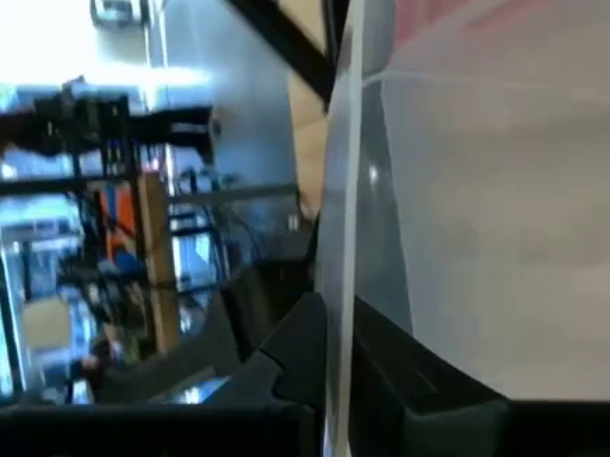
### Length of the straight line joining the surface at (238, 215) and the surface at (52, 344)?
About 1.11 m.

### What's the camera depth reading for the surface at (340, 338)?
The depth is 0.09 m.

### Of the surface at (224, 154) and the surface at (93, 78), which sits deeper in the scene?
It's the surface at (93, 78).

